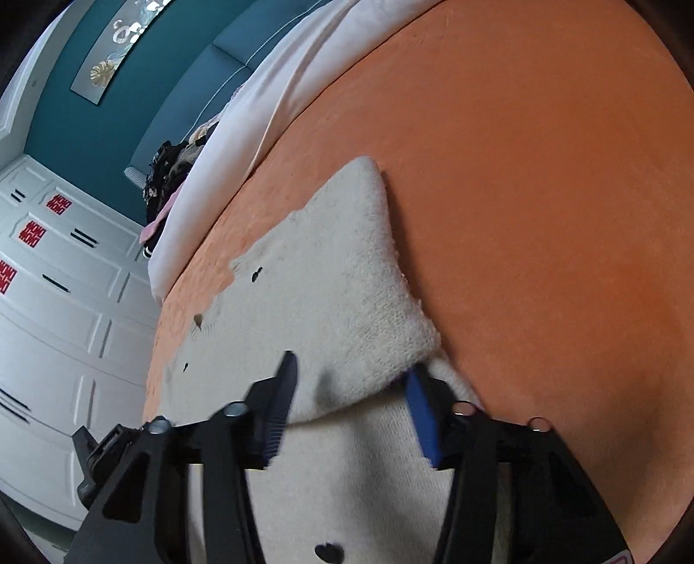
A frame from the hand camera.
Depth reading at the sweater at (329, 303)? I need it in millimeters. Just the number.
Answer:
151
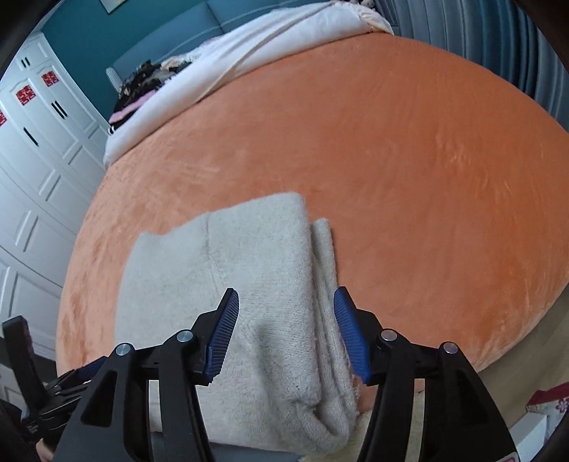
Depth reading at the knit garment at (248, 284)? I need it in millimeters. Just the number.
Answer:
184
